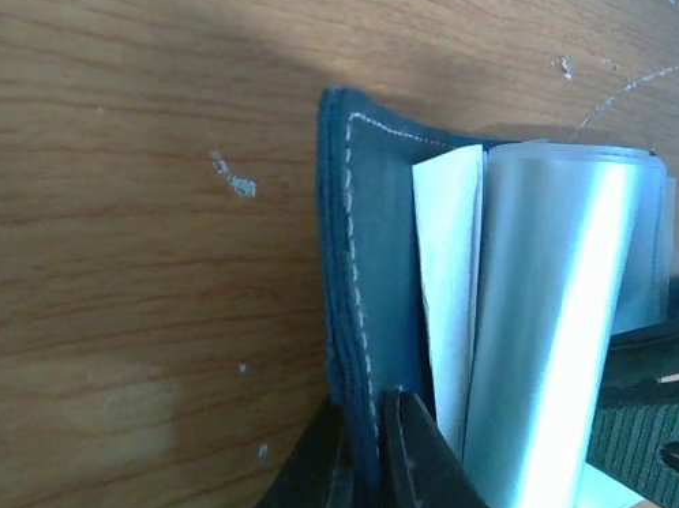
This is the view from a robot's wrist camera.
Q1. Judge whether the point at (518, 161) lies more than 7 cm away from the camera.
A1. Yep

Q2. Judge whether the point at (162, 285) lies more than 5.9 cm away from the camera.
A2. Yep

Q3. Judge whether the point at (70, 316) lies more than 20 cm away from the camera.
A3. Nope

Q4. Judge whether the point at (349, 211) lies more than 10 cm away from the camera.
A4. Nope

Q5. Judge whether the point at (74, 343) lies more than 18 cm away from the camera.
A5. Nope

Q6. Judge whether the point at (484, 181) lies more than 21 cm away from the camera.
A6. Nope

